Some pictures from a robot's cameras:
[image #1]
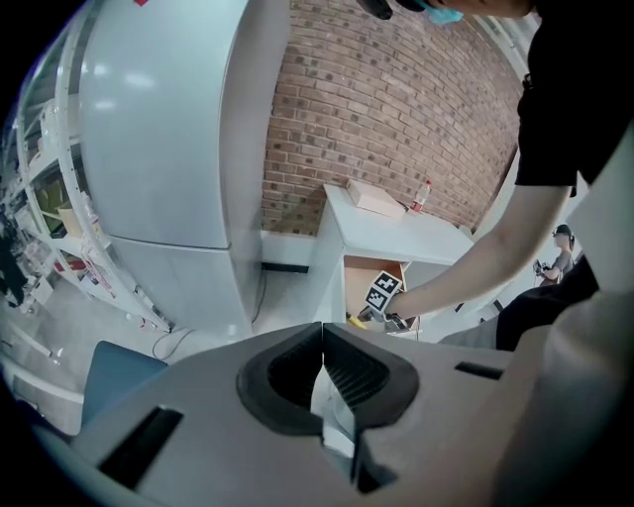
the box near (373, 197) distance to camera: 670mm
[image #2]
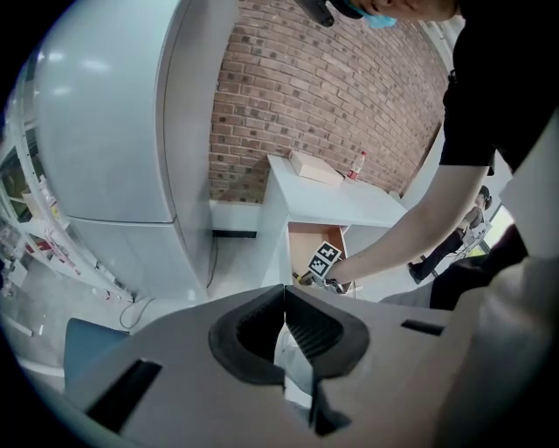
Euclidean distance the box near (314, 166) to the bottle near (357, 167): 381mm
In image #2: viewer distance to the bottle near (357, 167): 787mm
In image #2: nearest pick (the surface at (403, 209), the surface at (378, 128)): the surface at (378, 128)
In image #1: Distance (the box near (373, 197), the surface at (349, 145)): 384mm
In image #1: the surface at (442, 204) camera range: 1093mm
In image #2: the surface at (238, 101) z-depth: 568mm
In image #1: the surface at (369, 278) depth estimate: 675mm
